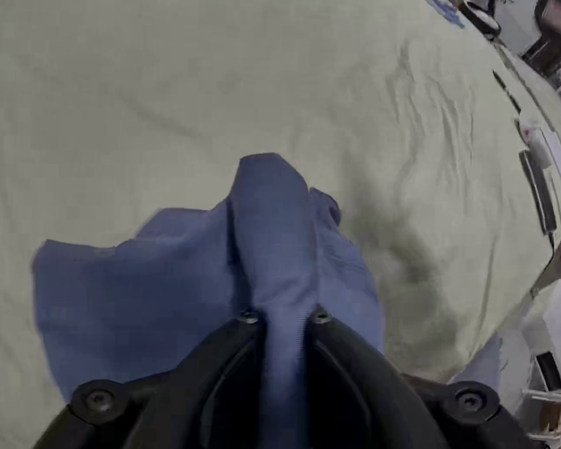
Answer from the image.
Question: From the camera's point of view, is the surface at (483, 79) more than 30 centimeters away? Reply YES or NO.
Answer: YES.

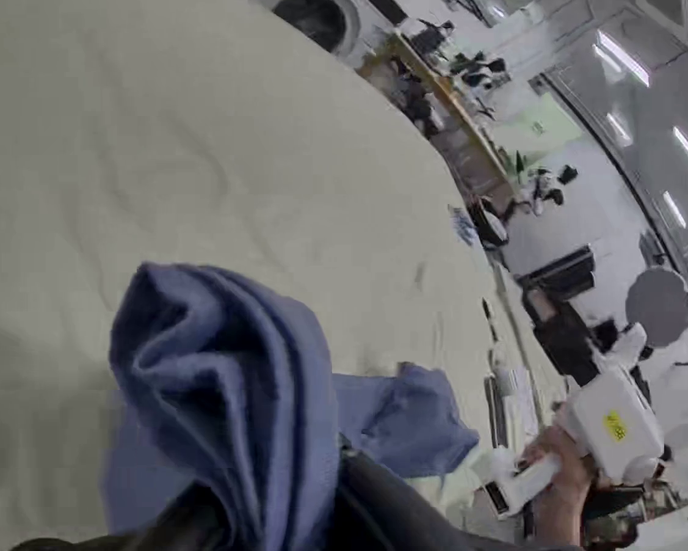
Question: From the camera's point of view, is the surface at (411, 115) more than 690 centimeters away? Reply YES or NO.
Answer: NO.

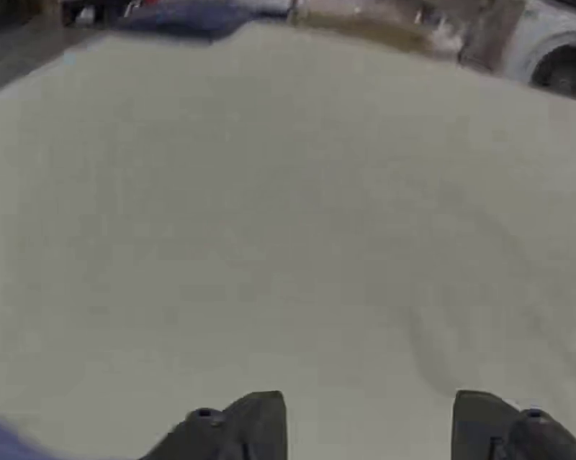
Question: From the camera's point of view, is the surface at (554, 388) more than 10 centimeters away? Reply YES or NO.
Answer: YES.

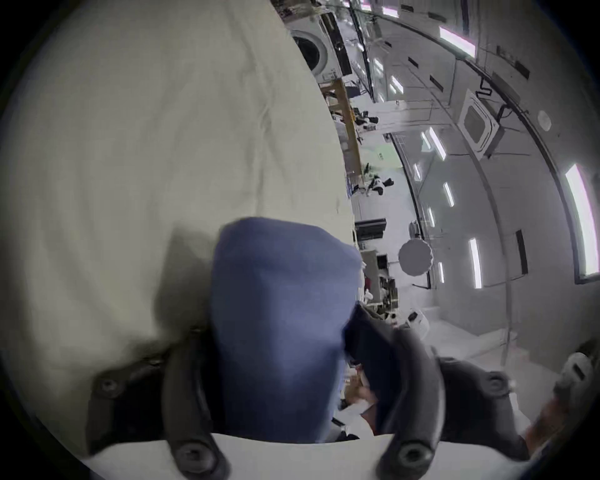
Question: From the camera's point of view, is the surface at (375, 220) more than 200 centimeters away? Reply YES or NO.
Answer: YES.

